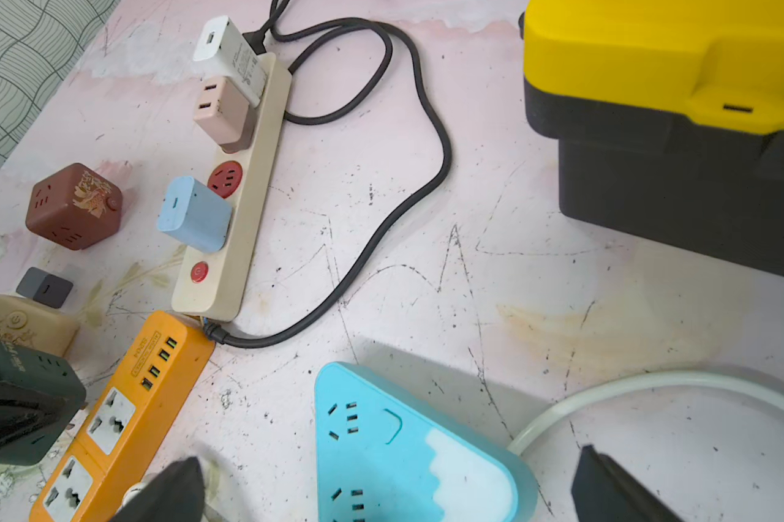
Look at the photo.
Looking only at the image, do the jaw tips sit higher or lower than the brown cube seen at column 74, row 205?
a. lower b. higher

a.

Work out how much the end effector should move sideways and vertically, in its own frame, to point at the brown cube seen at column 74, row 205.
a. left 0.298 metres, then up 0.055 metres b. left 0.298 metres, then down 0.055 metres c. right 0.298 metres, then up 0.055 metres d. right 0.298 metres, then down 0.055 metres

b.

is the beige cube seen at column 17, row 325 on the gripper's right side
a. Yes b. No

b.

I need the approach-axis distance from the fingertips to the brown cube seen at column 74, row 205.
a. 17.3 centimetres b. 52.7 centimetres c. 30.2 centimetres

c.

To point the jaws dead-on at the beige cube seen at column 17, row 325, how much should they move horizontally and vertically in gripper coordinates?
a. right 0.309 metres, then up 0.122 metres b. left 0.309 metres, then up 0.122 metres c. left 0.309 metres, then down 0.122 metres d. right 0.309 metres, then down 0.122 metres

c.

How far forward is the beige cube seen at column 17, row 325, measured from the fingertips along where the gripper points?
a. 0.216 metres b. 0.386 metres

a.

